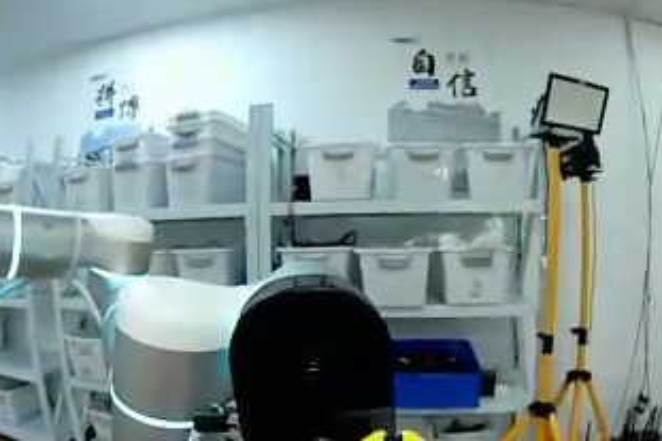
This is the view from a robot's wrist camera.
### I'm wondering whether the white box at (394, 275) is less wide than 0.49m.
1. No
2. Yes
2.

